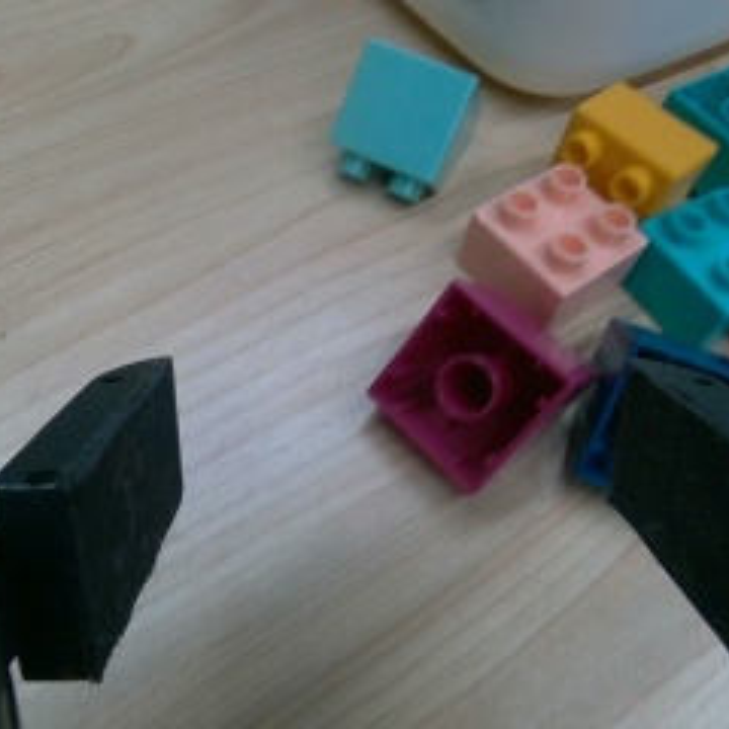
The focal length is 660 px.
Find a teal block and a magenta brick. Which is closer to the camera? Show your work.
Teal block: pixel (402, 123), depth ≈ 17.3 cm
Magenta brick: pixel (478, 381), depth ≈ 14.2 cm
Compare the depths: 14.2 < 17.3
Answer: magenta brick
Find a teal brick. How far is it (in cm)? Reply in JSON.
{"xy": [721, 259], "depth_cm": 15.4}
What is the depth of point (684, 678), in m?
0.13
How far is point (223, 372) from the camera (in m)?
0.15
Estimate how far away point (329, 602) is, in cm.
12.9
